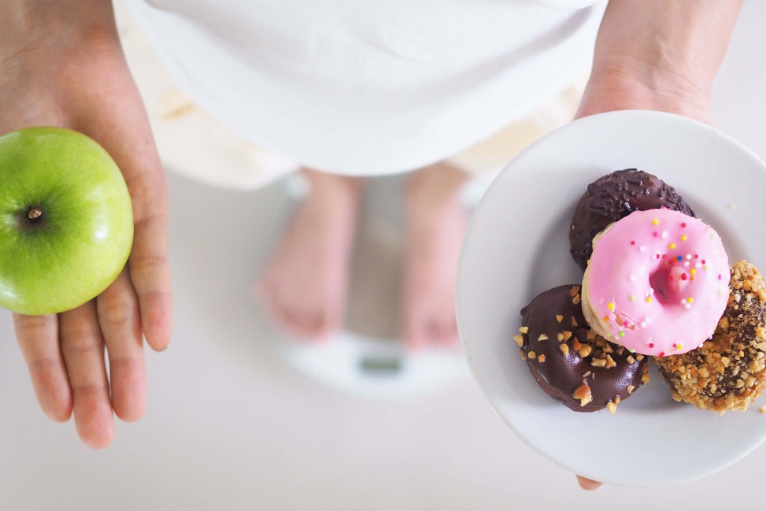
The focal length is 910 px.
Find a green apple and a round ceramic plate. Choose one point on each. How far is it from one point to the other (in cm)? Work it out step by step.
Green apple: at (40, 220), depth ~ 40.9 cm
Round ceramic plate: at (544, 262), depth ~ 42.0 cm
Offset across the image ~ 22.8 cm
Depth offset = 42.0 - 40.9 = 1.1 cm
Total distance = sqrt(offset across the image**2 + depth offset**2) = sqrt(22.8**2 + 1.1**2) = 22.8 cm
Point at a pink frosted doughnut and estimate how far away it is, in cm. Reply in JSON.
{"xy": [656, 283], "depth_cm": 40.6}
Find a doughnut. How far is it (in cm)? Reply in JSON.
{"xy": [734, 349], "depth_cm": 40.0}
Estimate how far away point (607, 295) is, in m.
0.393
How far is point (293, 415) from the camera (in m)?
0.627
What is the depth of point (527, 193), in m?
0.406
